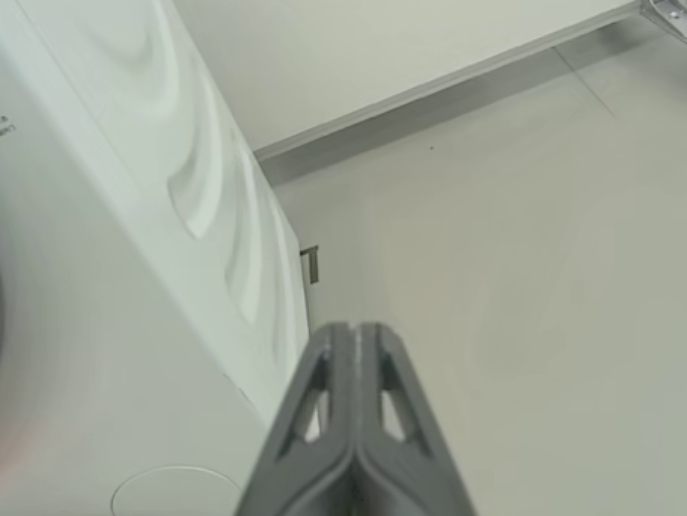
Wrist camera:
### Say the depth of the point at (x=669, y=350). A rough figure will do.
Estimated at 0.68m.

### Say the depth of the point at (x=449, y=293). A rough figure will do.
Estimated at 0.86m.

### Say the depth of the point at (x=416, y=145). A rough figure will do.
Estimated at 1.17m.

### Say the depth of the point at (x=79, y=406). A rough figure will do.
Estimated at 0.53m.

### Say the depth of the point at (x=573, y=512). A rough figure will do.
Estimated at 0.58m.

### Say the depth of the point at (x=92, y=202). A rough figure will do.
Estimated at 0.45m.

